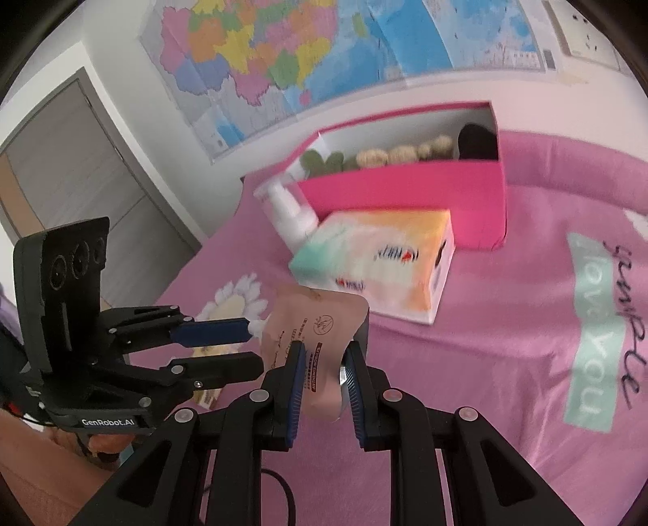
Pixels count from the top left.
Question: So how much further back is the spot at (277, 168) than the spot at (206, 270), then?
Answer: ~103 millimeters

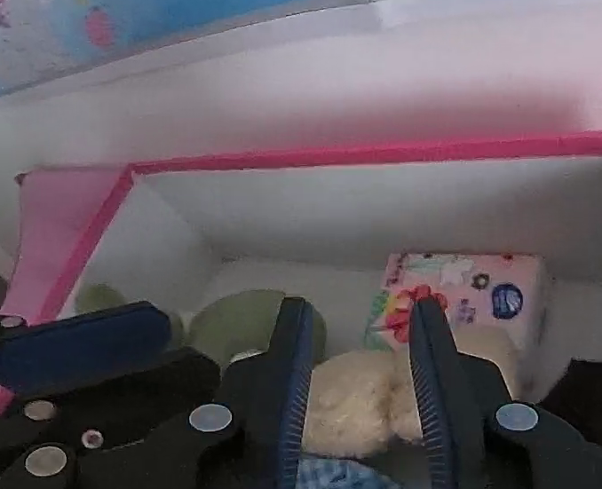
Question: So how much further back is the spot at (599, 316) than the spot at (553, 461), then?
Answer: ~137 millimeters

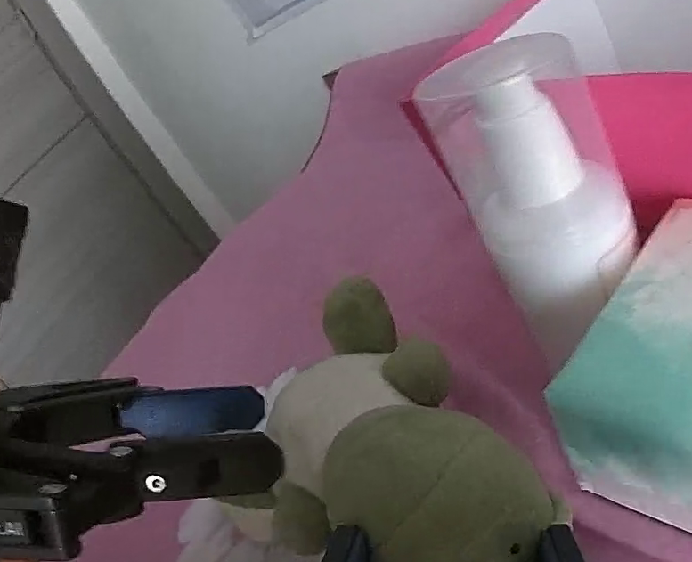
Question: So how much further back is the spot at (141, 341) than the spot at (130, 541), then?
Answer: ~189 millimeters

